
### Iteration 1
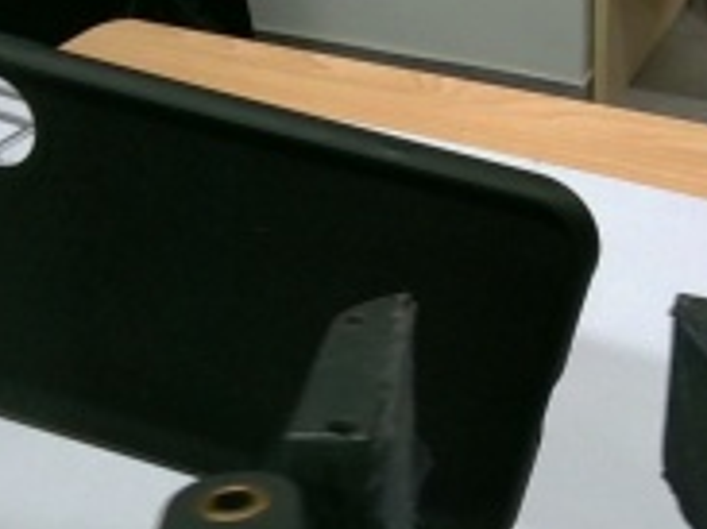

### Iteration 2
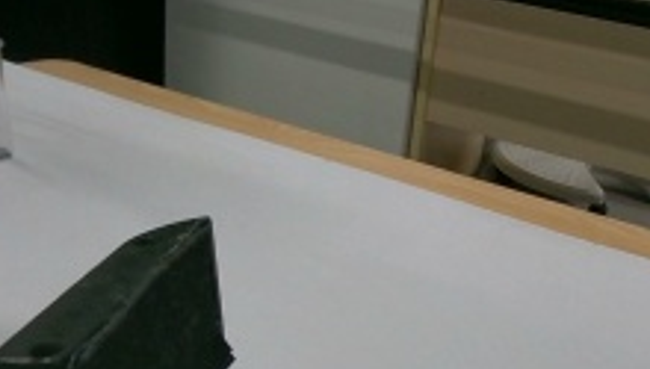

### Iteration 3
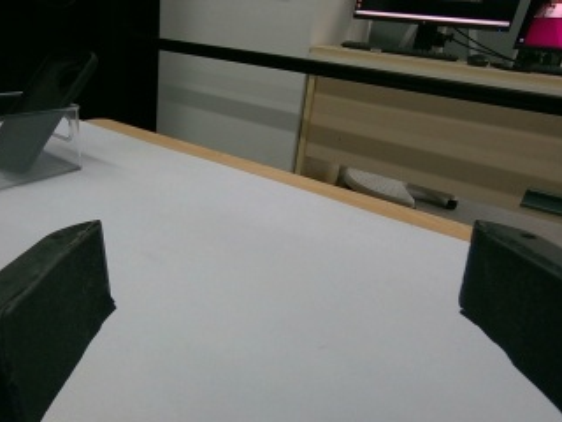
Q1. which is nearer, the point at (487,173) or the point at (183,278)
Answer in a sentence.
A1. The nearer to the camera, of the point at (487,173) and the point at (183,278), is the point at (183,278).

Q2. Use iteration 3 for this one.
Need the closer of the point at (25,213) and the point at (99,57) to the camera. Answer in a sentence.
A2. Of the point at (25,213) and the point at (99,57), the shallower in depth is the point at (25,213).

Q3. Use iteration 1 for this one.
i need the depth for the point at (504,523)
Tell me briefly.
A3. Measured from the camera, the point at (504,523) is 15.5cm away.

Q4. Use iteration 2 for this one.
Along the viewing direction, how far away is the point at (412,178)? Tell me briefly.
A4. Measured from the camera, the point at (412,178) is 52.2cm away.

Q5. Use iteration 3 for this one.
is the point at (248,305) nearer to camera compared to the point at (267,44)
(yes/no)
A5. Yes.

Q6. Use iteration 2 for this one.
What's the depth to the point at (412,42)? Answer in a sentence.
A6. The range from the camera to the point at (412,42) is 151.6cm.

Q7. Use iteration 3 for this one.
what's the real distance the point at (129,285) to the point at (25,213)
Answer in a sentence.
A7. From the point at (129,285) to the point at (25,213) it is 15.0cm.

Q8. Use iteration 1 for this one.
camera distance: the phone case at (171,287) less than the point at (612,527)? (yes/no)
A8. Yes.

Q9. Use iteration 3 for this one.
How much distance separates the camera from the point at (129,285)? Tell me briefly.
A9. The point at (129,285) is at a depth of 26.2cm.

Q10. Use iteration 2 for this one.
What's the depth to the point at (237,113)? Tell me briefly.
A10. From the lens, the point at (237,113) is about 63.5cm away.

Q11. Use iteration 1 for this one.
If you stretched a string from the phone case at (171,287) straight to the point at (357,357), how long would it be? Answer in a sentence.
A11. The distance separating the phone case at (171,287) and the point at (357,357) is roughly 8.9cm.

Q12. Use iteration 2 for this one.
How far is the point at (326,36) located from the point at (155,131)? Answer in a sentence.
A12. The straight-line distance between the point at (326,36) and the point at (155,131) is 117.6cm.

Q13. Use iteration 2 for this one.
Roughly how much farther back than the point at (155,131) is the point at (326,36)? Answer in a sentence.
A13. The additional distance from the camera to the point at (326,36), beyond the point at (155,131), is 112.1cm.

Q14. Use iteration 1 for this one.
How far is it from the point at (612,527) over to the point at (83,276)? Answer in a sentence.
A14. The vector from the point at (612,527) to the point at (83,276) has a length of 17.3cm.

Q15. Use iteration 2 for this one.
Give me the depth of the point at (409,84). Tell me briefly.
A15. Measured from the camera, the point at (409,84) is 155.3cm away.

